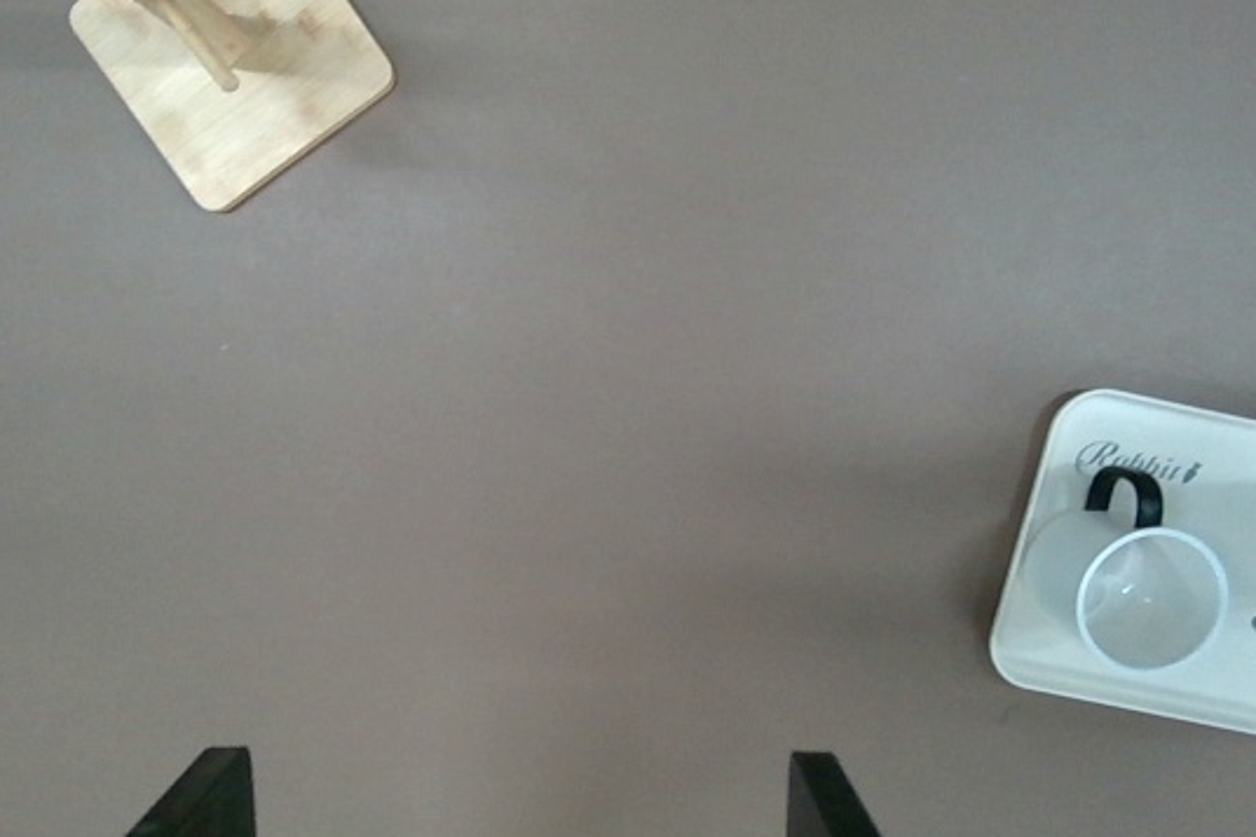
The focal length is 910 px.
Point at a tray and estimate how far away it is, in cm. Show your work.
Pixel: (1238, 477)
Edges: (1150, 711), (1210, 412)
Size in the image = sqrt((1210 - 1150)**2 + (711 - 412)**2) = 305 px
Real size ~ 22.1 cm
Distance from the camera = focal length * real size / size in the image = 910 * 22.1 / 305 = 65.9 cm
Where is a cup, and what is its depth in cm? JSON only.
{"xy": [1144, 594], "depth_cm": 62.4}
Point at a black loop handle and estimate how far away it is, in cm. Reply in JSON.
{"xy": [1149, 495], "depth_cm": 57.0}
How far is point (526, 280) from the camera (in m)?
0.626
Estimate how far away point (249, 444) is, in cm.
64.4
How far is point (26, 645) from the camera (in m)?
0.667
